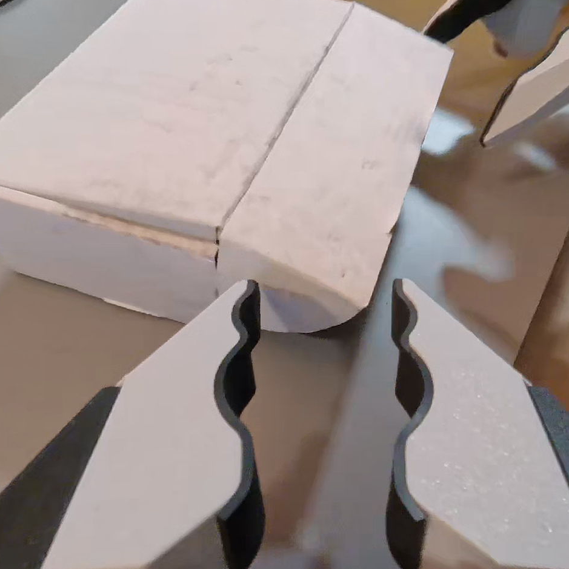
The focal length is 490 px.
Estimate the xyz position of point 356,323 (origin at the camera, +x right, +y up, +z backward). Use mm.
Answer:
(31, -18, -205)

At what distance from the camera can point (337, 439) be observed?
0.575ft

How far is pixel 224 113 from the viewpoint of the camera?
193 millimetres

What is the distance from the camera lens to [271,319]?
0.180 meters

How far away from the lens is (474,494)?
6.8 cm

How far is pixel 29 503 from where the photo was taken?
7.3 centimetres

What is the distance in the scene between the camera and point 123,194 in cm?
16.9

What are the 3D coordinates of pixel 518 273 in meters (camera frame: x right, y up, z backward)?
(0.109, 0.004, -0.218)

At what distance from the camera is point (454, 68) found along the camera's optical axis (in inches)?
12.41

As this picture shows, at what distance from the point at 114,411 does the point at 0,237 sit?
0.139m

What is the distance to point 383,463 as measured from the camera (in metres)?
0.169

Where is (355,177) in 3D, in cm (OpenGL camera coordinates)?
(2.7, 3.8, -18.0)

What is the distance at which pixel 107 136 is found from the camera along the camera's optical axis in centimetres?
18.9
